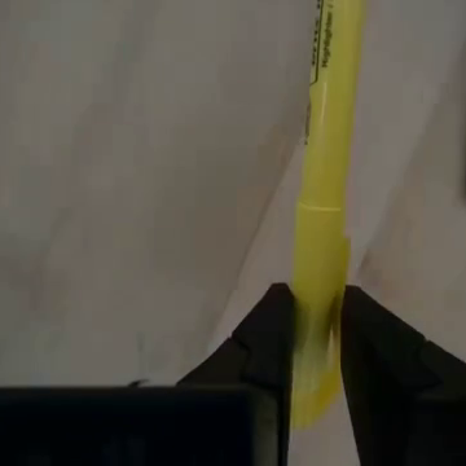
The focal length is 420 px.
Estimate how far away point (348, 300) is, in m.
0.09
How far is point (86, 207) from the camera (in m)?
0.16
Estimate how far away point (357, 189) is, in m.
0.18
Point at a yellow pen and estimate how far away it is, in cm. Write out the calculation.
Position in the image: (322, 246)
Edge pixels: (297, 211), (345, 214)
Apparent size = sqrt((345 - 297)**2 + (214 - 211)**2) = 48 px
True size ~ 1.1 cm
Distance from the camera = focal length * true size / apparent size = 420 * 1.1 / 48 = 9.6 cm
